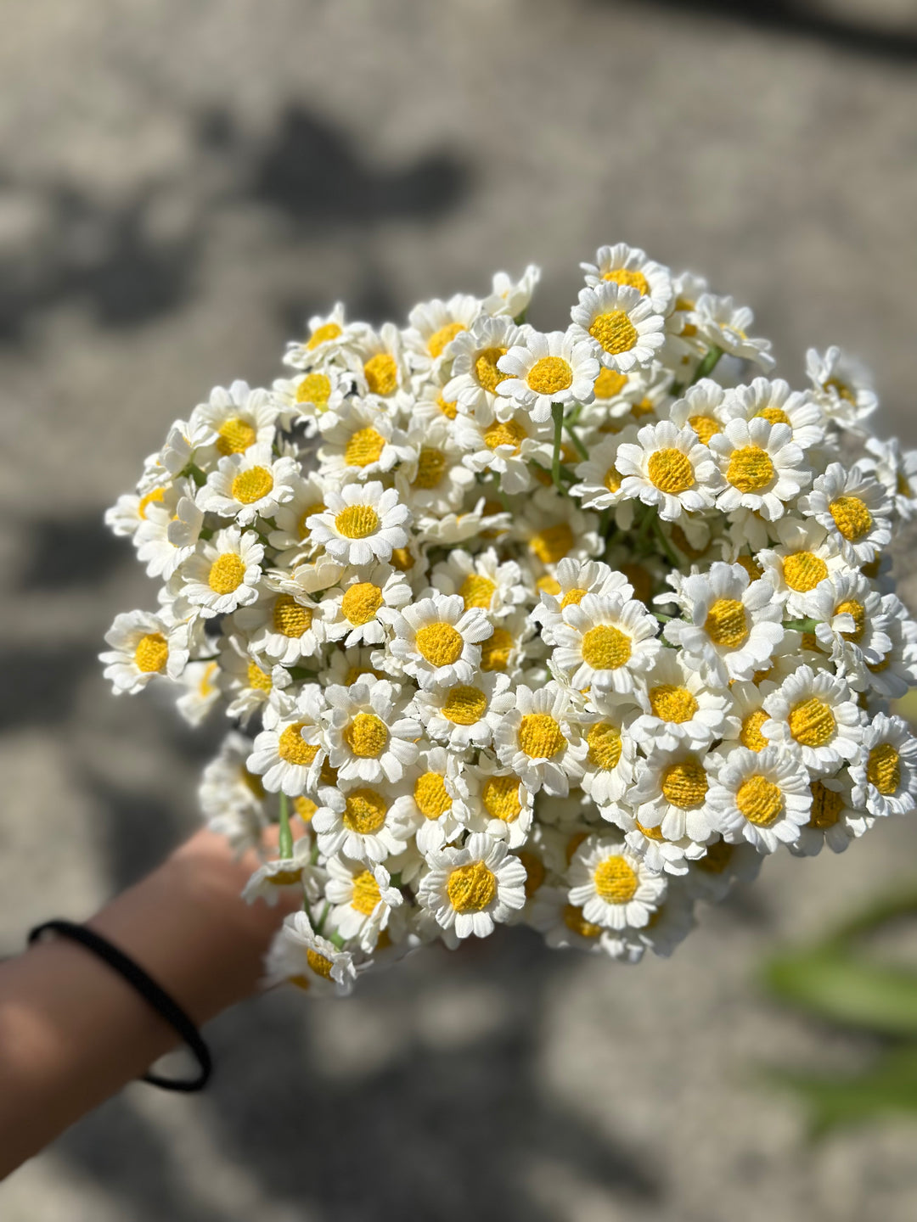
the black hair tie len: 56mm
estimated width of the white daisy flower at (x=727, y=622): 22mm
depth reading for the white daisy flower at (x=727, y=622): 321mm
